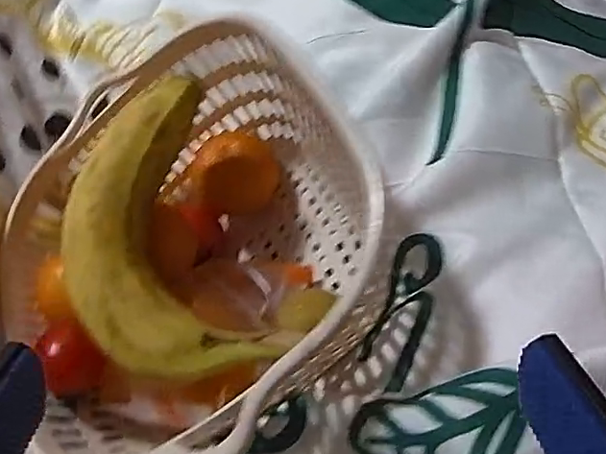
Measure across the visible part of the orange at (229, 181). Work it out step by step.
Actual size ≈ 3.7 cm
Endpoints: (213, 207), (258, 137)
Size in pixels = √((258 - 213)² + (207 - 137)²) = 83 px
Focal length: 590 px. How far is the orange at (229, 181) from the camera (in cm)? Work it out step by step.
Distance from the camera = focal length × actual size / size in pixels = 590 × 3.7 / 83 = 26.3 cm
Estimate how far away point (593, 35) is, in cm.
34.8
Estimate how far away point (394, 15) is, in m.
0.309
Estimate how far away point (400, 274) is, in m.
0.216
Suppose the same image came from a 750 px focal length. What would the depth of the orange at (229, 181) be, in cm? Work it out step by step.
Distance from the camera = focal length × actual size / size in pixels = 750 × 3.7 / 83 = 33.4 cm
